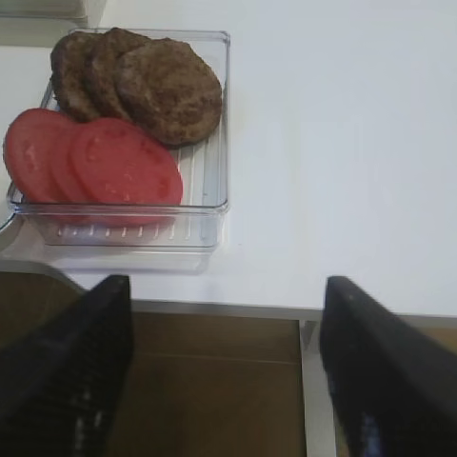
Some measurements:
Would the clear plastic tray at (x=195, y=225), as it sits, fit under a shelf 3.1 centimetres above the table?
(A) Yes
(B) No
(B) No

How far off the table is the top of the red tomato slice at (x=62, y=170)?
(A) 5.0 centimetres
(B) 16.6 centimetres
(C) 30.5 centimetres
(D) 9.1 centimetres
(A) 5.0 centimetres

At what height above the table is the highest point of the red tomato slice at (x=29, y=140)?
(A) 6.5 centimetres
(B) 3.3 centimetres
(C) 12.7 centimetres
(A) 6.5 centimetres

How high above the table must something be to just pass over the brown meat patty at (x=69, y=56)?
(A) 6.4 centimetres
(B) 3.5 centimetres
(A) 6.4 centimetres

